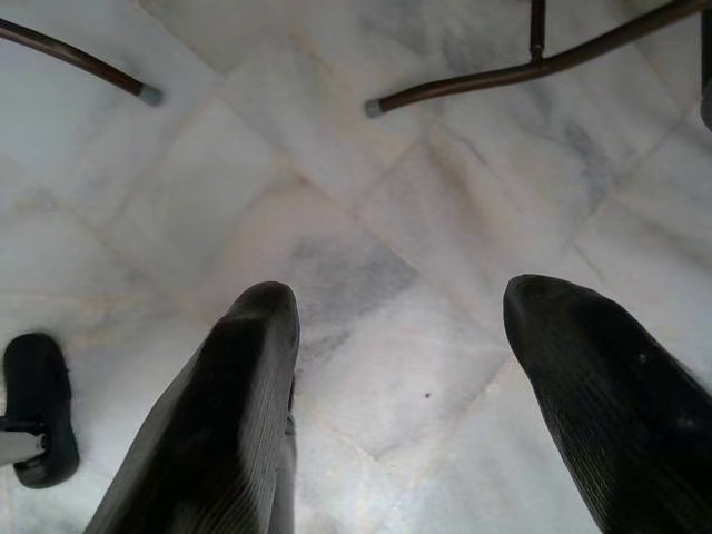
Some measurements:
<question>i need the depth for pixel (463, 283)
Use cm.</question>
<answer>66.8 cm</answer>
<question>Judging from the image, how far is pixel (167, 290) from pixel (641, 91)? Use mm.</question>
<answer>837 mm</answer>
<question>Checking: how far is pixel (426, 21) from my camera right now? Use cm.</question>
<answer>70.4 cm</answer>
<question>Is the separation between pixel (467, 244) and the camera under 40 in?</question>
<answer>yes</answer>
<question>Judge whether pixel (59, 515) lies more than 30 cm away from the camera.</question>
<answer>yes</answer>
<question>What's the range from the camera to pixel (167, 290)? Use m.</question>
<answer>0.626 m</answer>
